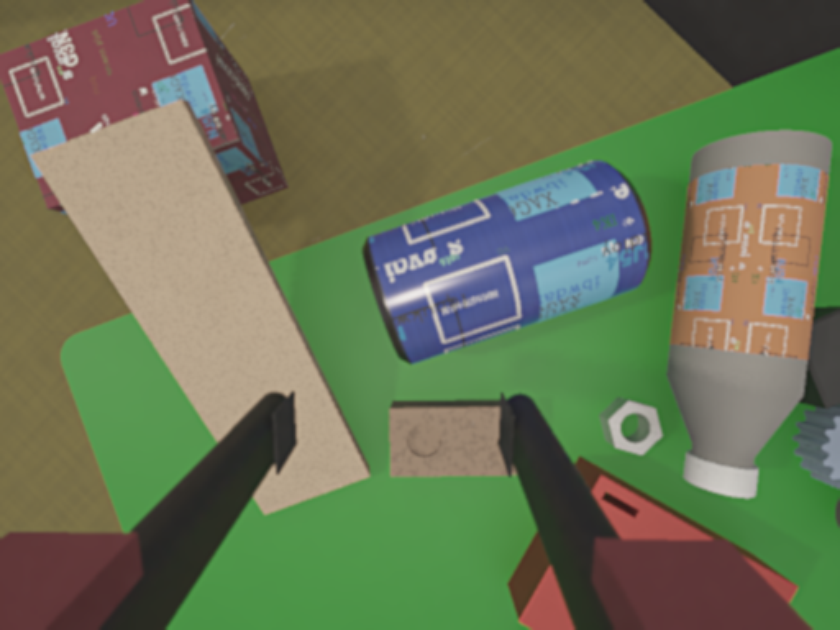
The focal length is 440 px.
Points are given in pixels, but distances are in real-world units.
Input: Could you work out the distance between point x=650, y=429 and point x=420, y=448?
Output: 0.124m
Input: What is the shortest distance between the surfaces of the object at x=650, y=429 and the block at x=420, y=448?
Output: 0.050m
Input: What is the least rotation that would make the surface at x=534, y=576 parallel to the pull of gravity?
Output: 1°
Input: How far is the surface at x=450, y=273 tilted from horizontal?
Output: 2°
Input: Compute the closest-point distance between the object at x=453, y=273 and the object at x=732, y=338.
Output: 0.027m
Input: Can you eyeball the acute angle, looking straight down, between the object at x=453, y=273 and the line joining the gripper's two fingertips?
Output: 19°
